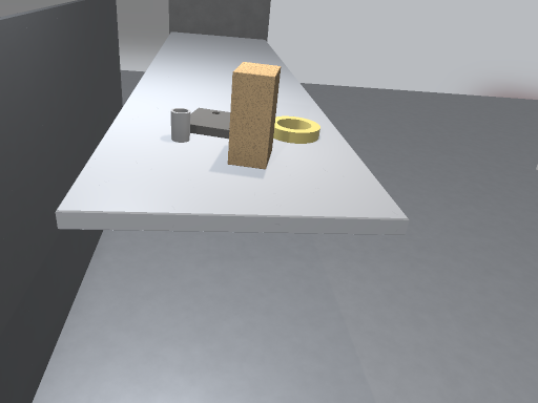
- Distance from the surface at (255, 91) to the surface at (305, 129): 0.23 m
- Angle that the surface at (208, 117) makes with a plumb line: 89°
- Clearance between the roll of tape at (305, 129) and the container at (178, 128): 0.17 m
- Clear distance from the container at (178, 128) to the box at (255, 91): 0.10 m
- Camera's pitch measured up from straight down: 63°
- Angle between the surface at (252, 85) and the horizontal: 90°
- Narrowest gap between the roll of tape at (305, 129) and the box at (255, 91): 0.06 m
